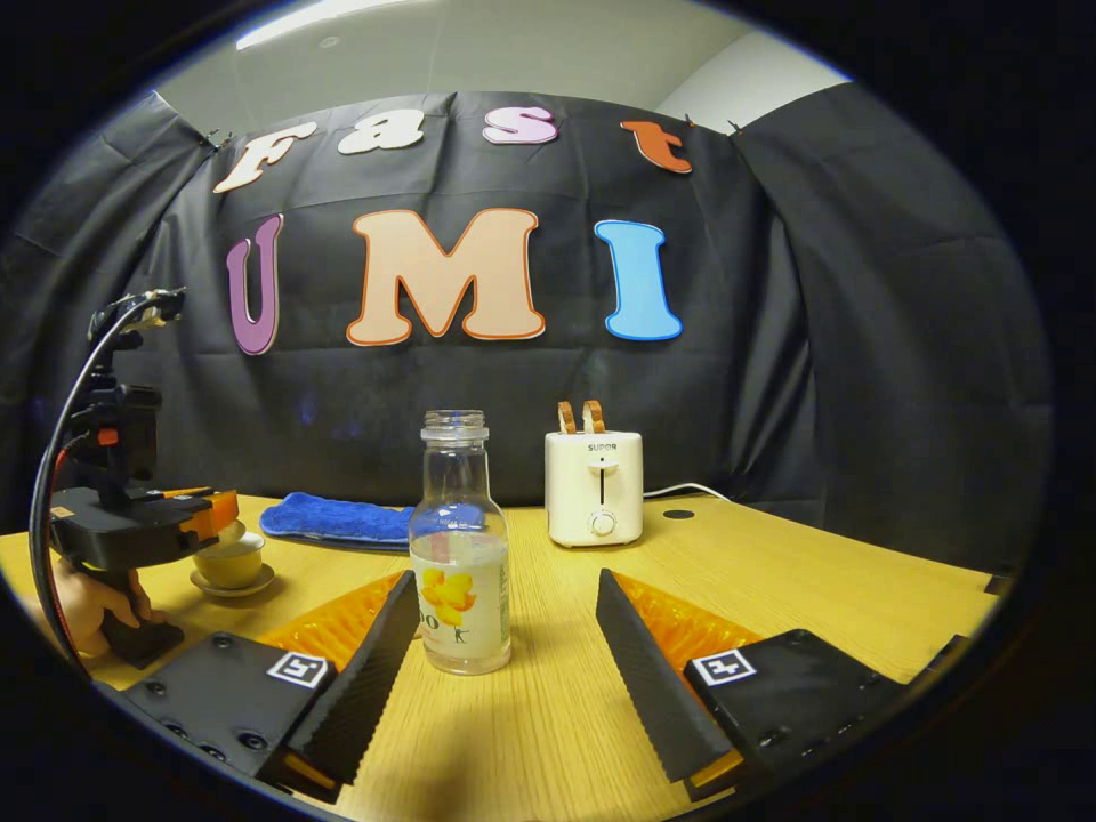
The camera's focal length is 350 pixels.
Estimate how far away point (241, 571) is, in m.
0.228
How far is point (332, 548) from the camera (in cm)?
42.1
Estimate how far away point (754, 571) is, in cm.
29.8
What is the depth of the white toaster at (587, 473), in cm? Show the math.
Physical size ≈ 13.4 cm
Edge pixels: (546, 473), (642, 473)
Apparent size = 642 − 546 = 96 px
Distance from the camera = focal length × physical size ÷ apparent size = 350 × 13.4 ÷ 96 = 48.9 cm
